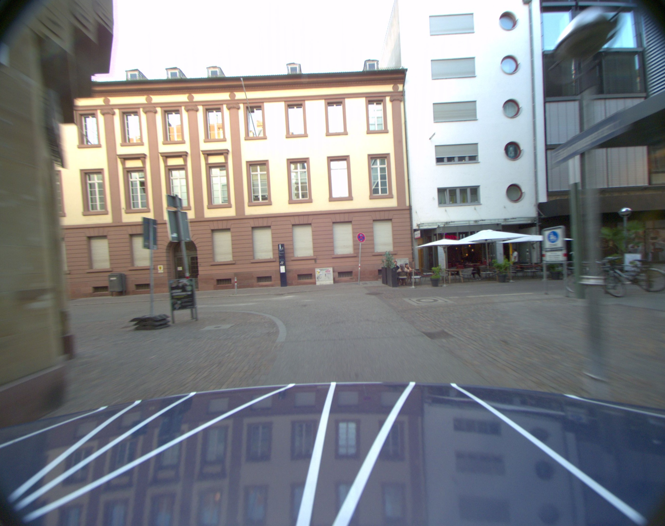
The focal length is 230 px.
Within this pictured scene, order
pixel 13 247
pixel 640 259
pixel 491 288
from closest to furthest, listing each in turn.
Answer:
1. pixel 13 247
2. pixel 491 288
3. pixel 640 259

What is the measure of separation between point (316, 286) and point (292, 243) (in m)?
3.33

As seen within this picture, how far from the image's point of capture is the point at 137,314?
9.50 metres

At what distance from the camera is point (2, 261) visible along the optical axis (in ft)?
7.43

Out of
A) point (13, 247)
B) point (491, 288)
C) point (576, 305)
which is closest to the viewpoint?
point (13, 247)

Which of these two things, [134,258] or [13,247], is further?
[134,258]

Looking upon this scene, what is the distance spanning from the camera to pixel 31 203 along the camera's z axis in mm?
2575

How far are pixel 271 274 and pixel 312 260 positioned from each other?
294 centimetres

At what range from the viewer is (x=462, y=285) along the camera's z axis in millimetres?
12282

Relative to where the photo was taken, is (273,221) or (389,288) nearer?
(389,288)

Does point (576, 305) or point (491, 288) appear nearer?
point (576, 305)

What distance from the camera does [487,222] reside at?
15806 millimetres

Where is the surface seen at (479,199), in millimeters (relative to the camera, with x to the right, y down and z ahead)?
(9923, -4461, 15922)

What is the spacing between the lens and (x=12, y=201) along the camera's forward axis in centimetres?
237

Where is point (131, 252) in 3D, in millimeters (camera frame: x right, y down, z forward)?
(-13472, -852, 15565)

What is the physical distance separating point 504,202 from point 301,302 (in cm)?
1533

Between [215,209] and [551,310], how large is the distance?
17151mm

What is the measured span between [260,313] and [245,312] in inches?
26.4

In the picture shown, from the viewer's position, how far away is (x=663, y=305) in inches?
236

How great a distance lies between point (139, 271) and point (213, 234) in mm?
5368

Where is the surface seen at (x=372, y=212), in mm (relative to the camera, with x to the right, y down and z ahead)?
(2537, -3552, 15481)

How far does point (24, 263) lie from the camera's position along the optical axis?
8.00ft

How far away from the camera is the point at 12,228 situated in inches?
92.8
